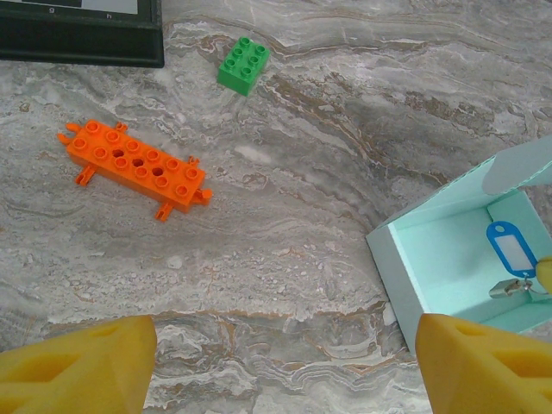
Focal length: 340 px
Query: If this image were projected onto a see-through screen, is the orange block at (x=104, y=150) on the right or left for viewers on the projector's side?
(a) left
(b) right
Result: (a)
Query: If someone crossed the orange block at (x=104, y=150) over to the gripper's opposite side, would it move right or left as seen by the camera?
(a) right
(b) left
Result: (a)
Query: If the arm reached for the image centre instead of the paper box at (x=437, y=262), which way would it be off from the paper box at (x=437, y=262), right or left?
(a) left
(b) right
Result: (a)
Query: If the left and right halves of the photo were swapped, would the part of the paper box at (x=437, y=262) end up in the right half?
(a) no
(b) yes
Result: (a)
